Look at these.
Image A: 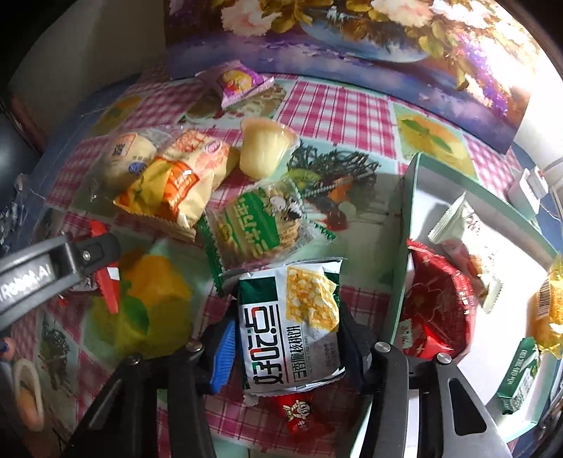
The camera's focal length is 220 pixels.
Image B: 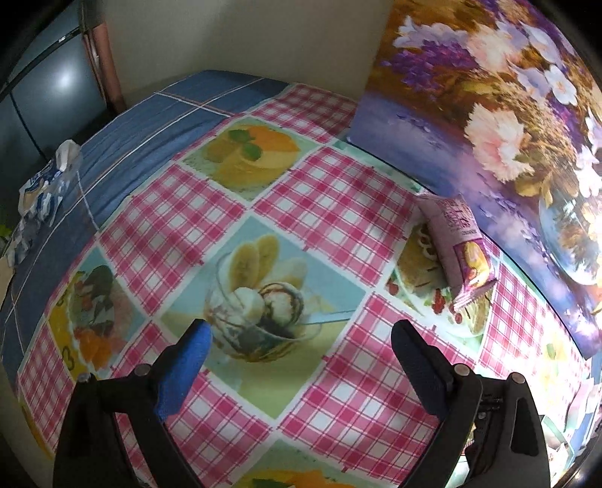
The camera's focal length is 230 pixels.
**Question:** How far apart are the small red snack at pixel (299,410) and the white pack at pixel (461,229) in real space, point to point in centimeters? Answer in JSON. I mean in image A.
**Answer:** {"value_cm": 16.9}

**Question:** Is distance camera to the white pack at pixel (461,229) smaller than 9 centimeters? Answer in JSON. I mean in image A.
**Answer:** {"value": false}

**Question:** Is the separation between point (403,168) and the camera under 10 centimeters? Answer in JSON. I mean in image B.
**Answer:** {"value": false}

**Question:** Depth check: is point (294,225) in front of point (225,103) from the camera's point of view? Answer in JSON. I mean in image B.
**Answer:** {"value": true}

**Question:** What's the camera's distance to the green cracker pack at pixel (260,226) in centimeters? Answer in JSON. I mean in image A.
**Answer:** {"value_cm": 12.8}

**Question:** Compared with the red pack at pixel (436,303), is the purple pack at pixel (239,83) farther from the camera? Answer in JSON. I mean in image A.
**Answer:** {"value": true}

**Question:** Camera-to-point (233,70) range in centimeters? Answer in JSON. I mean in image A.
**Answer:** {"value_cm": 18.2}

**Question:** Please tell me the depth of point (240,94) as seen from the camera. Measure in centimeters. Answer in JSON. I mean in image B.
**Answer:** {"value_cm": 30.3}

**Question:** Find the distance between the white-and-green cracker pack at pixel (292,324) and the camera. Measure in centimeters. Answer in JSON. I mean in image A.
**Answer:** {"value_cm": 9.5}

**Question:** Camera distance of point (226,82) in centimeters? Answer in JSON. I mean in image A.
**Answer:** {"value_cm": 18.1}

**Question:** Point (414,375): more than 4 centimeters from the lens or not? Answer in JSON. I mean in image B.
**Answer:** {"value": true}

